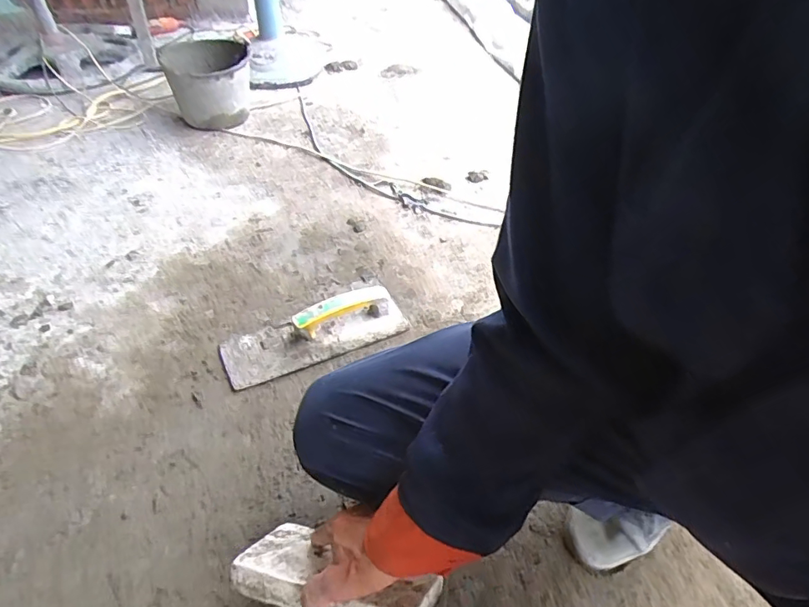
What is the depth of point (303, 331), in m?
0.777
